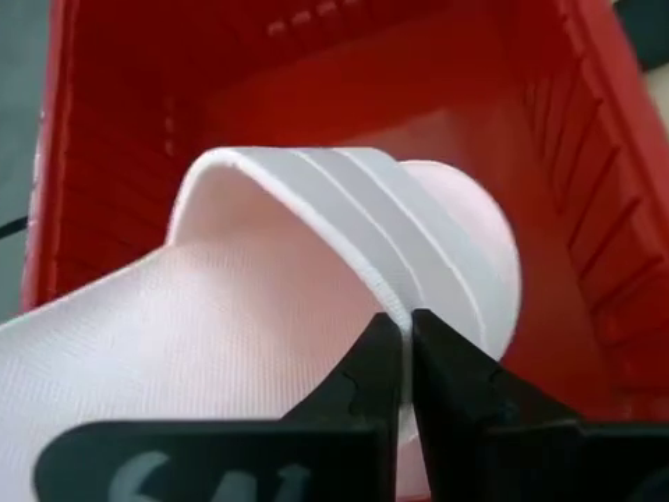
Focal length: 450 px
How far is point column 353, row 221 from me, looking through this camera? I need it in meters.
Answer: approximately 0.118 m
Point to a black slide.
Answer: not in view
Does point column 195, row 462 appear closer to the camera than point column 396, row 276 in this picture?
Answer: yes
